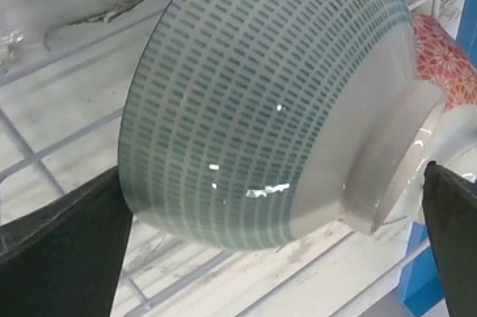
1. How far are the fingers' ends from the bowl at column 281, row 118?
3.5 centimetres
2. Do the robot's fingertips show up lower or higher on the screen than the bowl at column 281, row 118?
lower
